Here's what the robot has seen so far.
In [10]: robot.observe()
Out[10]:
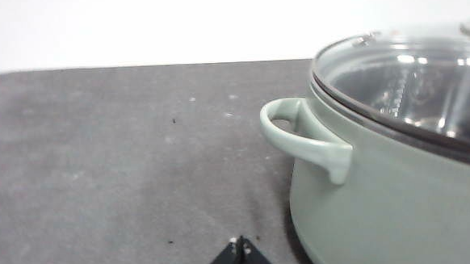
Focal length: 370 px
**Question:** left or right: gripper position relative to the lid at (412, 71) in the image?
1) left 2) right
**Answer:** 1

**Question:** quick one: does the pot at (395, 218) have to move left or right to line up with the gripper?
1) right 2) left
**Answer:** 2

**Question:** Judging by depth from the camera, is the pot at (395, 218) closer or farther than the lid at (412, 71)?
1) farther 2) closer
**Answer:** 2

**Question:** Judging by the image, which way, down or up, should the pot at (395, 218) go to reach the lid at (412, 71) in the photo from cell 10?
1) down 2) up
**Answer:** 2

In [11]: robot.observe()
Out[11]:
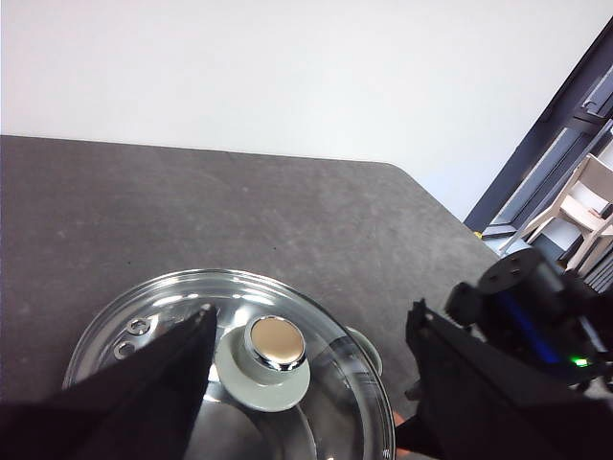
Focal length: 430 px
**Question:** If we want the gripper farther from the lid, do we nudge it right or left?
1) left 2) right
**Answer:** 2

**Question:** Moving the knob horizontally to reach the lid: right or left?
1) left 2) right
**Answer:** 1

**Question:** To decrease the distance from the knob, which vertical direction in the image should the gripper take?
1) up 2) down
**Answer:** 2

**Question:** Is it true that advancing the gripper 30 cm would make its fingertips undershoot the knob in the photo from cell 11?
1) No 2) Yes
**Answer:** 1

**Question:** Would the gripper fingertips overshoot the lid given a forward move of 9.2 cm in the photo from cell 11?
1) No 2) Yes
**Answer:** 1

